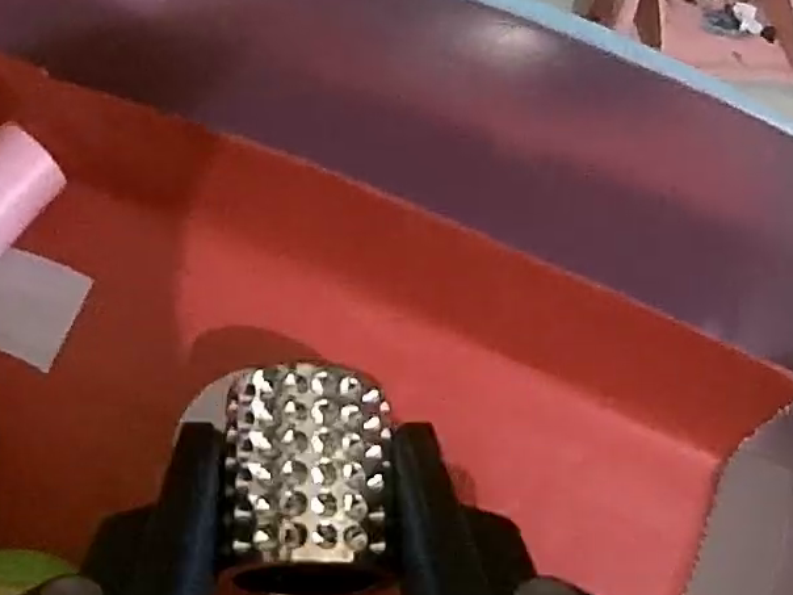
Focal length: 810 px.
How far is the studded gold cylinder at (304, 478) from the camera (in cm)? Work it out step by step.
Real span ≈ 2.2 cm
Opposite edges: (228, 477), (386, 480)
Span in pixels = √((386 - 228)² + (480 - 477)²) = 158 px
Depth = focal length × real span / span in pixels = 810 × 2.2 / 158 = 11.3 cm
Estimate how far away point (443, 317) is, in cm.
13.4
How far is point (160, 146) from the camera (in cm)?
13.1
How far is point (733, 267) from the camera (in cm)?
10.6
